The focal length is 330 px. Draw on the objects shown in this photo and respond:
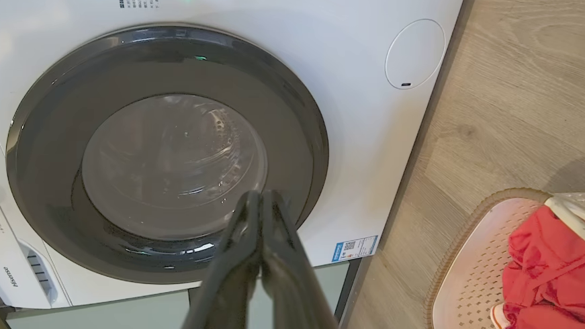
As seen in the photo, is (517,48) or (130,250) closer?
(517,48)

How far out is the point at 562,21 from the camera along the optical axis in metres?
0.434

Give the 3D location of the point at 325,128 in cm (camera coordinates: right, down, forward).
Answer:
(5.2, -5.9, 54.3)

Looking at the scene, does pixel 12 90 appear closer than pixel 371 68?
Yes

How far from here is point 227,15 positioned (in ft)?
1.410

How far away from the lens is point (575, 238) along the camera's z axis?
1.228 feet

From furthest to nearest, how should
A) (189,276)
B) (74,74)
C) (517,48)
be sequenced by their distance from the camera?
(189,276) > (517,48) > (74,74)

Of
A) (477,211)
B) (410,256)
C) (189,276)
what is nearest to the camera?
(477,211)

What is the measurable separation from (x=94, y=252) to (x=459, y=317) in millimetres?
588

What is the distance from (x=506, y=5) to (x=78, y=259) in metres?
0.793

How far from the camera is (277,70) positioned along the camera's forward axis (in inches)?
17.88

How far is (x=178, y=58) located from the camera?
0.401 metres

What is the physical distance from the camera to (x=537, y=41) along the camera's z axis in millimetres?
465

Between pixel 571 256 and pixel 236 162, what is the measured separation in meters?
0.461

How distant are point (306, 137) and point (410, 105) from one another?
215mm

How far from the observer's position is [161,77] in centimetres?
41.6

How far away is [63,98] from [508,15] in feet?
2.099

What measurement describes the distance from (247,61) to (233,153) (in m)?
0.189

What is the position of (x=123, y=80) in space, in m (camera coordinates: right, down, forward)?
(-0.220, -0.109, 0.403)

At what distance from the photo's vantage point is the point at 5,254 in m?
0.516

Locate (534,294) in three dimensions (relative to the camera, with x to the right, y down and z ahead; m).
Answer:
(0.292, 0.157, 0.429)

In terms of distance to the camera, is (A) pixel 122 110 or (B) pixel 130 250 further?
(B) pixel 130 250

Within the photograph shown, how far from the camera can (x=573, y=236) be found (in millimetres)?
374
